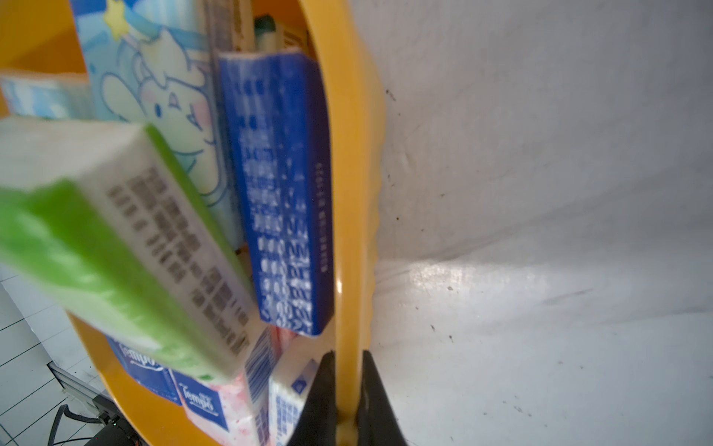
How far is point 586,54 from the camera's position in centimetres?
7.1

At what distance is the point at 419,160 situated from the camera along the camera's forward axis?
9.9cm

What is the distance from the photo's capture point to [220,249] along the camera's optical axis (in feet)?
0.241

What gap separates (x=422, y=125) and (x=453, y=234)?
0.043 metres

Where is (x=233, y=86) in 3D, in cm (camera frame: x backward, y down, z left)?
(-6.1, -3.1, 2.8)

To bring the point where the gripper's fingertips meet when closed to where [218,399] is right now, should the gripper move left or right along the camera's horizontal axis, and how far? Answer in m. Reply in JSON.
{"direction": "left", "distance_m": 0.055}

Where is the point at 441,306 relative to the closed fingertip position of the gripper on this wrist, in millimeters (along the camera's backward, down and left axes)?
(-23, -14, -44)

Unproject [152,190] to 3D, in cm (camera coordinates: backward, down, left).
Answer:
(-5.7, -0.7, 4.5)

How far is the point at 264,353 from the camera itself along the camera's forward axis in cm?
10.0

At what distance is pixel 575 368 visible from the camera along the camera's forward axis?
104 millimetres

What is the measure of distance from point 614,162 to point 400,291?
89mm

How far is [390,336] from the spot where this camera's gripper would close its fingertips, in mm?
48

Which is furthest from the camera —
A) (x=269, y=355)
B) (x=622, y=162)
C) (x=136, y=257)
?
(x=269, y=355)

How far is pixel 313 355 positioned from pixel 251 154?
0.081 meters

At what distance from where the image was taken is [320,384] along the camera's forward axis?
0.077m

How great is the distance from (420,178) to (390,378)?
0.112 meters

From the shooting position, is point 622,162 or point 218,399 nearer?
point 622,162

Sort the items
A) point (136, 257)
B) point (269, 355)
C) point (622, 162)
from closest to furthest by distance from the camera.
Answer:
point (136, 257), point (622, 162), point (269, 355)

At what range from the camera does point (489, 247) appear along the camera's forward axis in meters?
0.100

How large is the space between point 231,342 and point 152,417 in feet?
0.484

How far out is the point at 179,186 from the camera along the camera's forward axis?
0.208ft

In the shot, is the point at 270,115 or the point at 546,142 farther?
the point at 546,142

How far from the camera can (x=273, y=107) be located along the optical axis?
60mm

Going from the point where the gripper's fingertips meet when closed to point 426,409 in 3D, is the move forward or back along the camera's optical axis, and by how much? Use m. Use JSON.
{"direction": "forward", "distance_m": 0.050}

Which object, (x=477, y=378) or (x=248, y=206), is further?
(x=477, y=378)

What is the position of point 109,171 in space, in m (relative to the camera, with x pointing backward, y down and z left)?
(-0.050, -0.010, 0.047)
